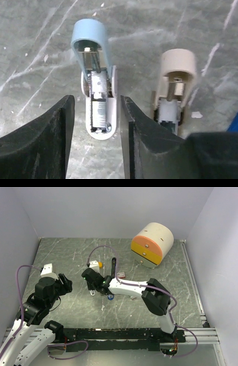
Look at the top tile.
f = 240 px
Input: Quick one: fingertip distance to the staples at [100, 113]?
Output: About 0.060m.
